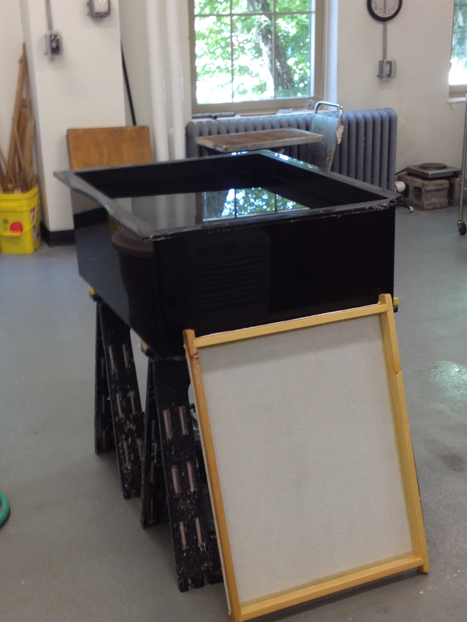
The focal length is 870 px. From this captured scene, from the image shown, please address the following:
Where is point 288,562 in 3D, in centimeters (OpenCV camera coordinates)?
(14, 66, 226)

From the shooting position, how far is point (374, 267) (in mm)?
2368

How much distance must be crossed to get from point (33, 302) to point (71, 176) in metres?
1.99

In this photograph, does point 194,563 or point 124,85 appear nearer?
point 194,563

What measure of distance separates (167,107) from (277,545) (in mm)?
4129

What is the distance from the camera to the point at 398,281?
4913mm

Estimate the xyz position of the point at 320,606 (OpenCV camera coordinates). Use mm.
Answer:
(231, 782, 2284)

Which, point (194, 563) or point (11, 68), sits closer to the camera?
point (194, 563)

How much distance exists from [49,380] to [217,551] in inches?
60.5

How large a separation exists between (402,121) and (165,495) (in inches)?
190

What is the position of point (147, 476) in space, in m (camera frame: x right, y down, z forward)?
(-0.26, 0.49, 2.59)

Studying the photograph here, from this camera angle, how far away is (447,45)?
667 cm

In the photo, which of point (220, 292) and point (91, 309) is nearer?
point (220, 292)

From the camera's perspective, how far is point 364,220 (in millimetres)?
2311

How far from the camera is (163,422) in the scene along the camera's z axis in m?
2.33

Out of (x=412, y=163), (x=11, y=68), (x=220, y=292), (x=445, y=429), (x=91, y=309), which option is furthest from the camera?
(x=412, y=163)

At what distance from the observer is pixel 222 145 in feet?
16.6

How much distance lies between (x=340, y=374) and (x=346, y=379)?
2cm

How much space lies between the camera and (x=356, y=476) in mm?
2340

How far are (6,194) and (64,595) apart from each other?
3.68 m

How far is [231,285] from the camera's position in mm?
2207

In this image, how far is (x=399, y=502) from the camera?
7.82 ft

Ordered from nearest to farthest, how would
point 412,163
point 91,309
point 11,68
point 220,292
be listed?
point 220,292 < point 91,309 < point 11,68 < point 412,163
